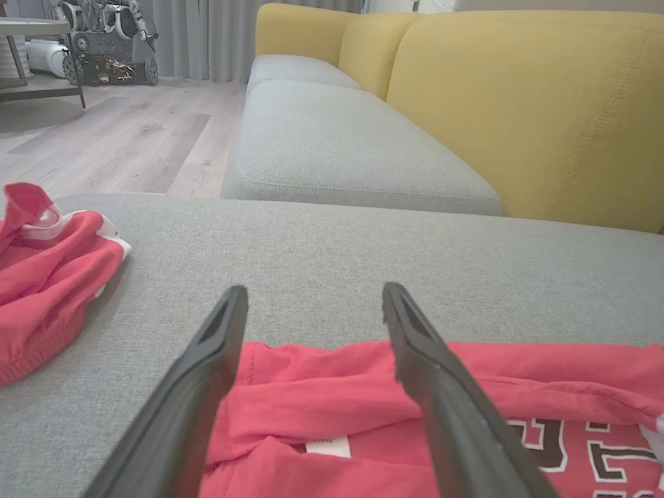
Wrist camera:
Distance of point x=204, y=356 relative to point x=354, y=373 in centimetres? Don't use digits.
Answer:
Fifteen centimetres.
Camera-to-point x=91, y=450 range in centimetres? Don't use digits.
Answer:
Seventeen centimetres.
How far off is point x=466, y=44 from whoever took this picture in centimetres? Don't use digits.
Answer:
Ninety-six centimetres.
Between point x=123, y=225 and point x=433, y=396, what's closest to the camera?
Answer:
Point x=433, y=396.
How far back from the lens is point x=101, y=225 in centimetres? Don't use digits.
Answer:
Twenty-nine centimetres.
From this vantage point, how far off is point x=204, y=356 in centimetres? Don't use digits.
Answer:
Seven centimetres.
